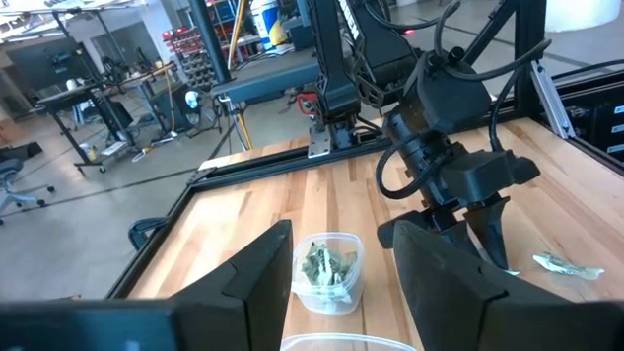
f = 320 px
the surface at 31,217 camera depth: 128 inches
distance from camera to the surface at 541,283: 13 inches
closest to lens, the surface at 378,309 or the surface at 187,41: the surface at 378,309
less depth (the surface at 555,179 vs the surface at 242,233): the surface at 555,179
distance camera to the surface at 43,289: 84 inches
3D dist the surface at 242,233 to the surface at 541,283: 16 inches
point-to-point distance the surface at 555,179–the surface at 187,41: 151 inches
